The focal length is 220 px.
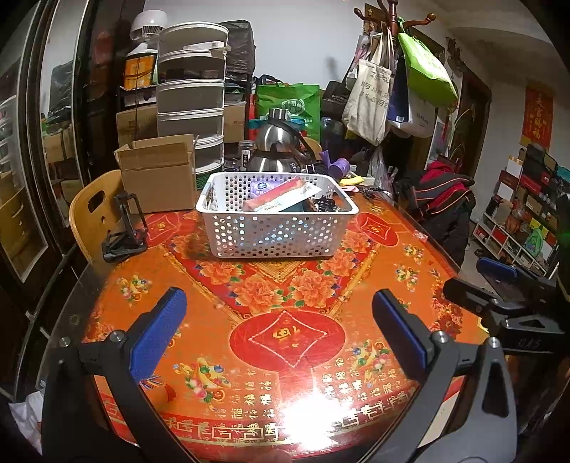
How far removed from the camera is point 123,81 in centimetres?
78.8

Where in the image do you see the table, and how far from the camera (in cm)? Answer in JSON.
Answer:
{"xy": [285, 303], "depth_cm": 36.5}

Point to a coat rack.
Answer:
(393, 19)

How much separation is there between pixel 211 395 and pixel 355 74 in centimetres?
119.3

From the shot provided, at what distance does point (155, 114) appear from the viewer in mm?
890

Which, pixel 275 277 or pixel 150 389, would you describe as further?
pixel 275 277

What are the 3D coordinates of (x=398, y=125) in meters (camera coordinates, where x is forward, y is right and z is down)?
(0.800, 0.531, -0.445)

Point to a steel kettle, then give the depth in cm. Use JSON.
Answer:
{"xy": [278, 150], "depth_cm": 58.4}

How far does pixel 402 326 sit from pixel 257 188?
451 millimetres

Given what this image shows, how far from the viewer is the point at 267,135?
57.6cm

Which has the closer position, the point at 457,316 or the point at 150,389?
the point at 150,389

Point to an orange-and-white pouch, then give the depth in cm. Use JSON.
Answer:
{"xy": [281, 195], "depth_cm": 42.6}

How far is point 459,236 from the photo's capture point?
2.290 feet

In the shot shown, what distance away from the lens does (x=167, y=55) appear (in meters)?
0.45

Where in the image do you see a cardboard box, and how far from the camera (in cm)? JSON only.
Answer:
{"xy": [160, 178], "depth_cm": 52.0}

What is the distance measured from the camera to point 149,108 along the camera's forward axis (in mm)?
871

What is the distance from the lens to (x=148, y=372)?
6.3 centimetres

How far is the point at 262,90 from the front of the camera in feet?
3.65

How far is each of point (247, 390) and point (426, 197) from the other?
3.278 ft

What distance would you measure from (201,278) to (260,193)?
22.8cm

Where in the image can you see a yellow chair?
[89,210]

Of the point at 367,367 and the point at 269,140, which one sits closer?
the point at 367,367

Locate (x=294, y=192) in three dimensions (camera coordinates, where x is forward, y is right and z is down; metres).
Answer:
(0.427, 0.029, -0.064)
